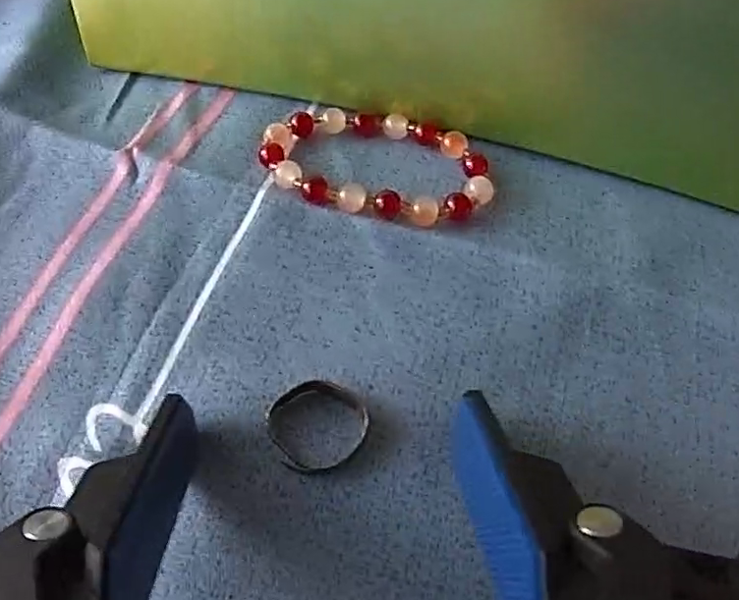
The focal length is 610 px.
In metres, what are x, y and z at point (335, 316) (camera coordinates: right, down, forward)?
(-0.008, 0.004, 0.145)

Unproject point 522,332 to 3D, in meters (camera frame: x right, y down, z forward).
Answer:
(0.037, 0.008, 0.145)

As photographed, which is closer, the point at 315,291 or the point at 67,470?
the point at 67,470

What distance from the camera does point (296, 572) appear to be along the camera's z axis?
0.361ft

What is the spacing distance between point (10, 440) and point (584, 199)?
0.17 m

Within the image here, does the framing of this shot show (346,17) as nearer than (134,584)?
No

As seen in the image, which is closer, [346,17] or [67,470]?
[67,470]

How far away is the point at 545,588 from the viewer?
70 mm

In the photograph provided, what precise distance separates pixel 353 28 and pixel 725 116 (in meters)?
0.11

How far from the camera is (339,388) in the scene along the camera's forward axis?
13.0 centimetres

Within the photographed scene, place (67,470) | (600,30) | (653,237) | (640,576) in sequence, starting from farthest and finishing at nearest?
(653,237)
(600,30)
(67,470)
(640,576)

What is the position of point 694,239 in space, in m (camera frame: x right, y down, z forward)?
(0.100, -0.017, 0.166)

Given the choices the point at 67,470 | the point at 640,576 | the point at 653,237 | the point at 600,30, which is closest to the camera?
the point at 640,576

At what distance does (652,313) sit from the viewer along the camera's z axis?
0.15 metres

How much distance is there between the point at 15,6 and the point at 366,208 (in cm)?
21.2

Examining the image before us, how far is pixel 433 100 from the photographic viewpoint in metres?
0.18

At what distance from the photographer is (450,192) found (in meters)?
0.17

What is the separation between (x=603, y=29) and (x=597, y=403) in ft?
0.31

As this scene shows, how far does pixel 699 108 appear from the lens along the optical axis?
14.8 centimetres

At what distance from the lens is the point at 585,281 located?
6.07 inches

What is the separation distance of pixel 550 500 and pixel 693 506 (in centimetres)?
6.0

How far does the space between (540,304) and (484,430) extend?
53 millimetres

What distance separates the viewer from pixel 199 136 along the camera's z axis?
18.0cm
